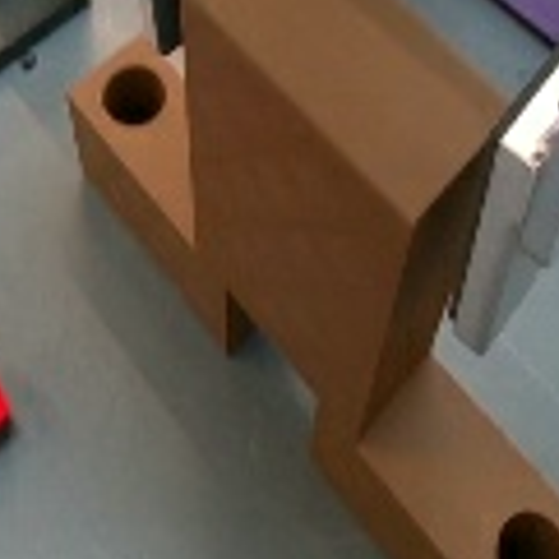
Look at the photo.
For this image, determine the depth of point column 445, row 25. 0.28 m
Judging from the image, how far is point column 293, row 247 from point column 542, row 307? 0.11 m
Of the two, point column 492, row 547 and point column 542, row 307, which one is farther back? Point column 542, row 307
